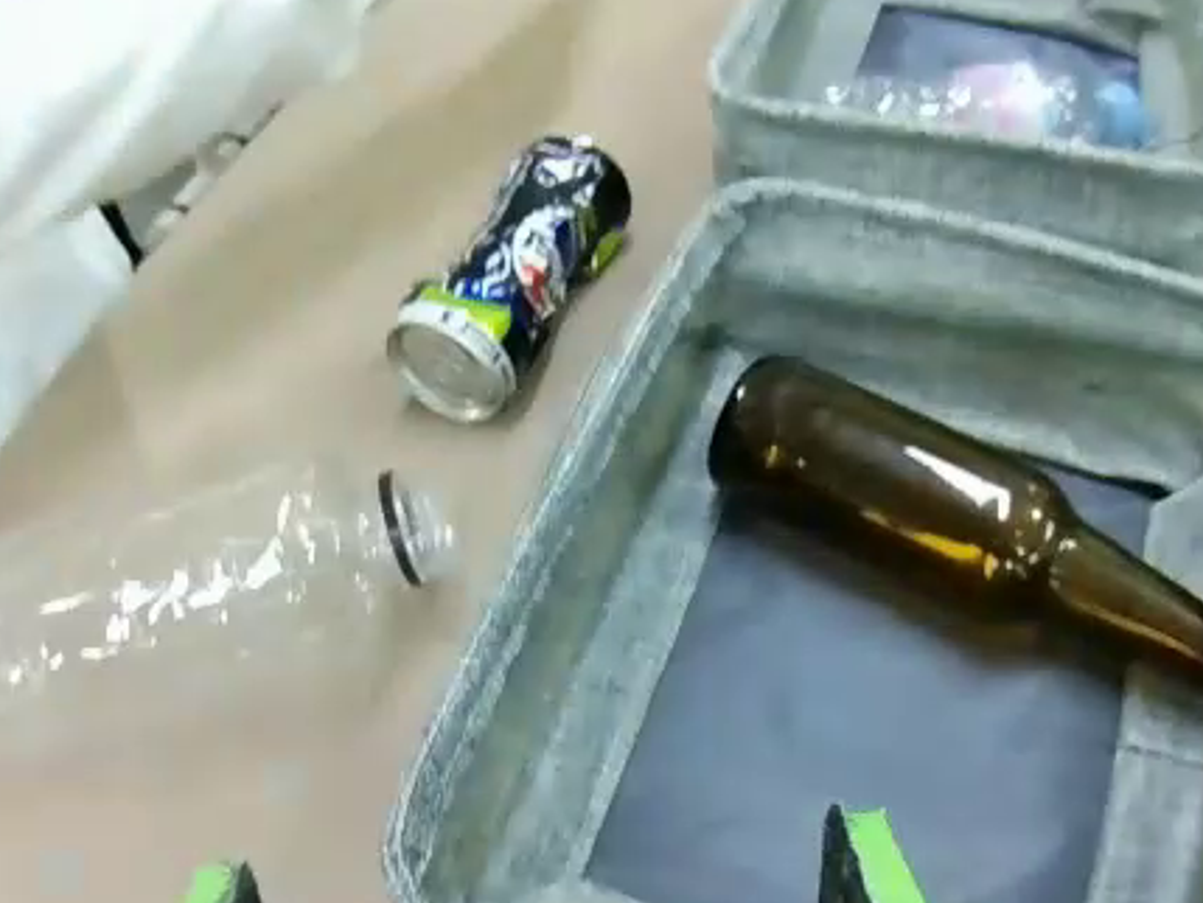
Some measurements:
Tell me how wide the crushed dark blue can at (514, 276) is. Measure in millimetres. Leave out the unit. 50
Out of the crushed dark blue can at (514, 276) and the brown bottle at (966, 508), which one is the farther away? crushed dark blue can
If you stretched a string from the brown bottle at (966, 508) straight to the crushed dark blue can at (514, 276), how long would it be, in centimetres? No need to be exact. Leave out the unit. 20
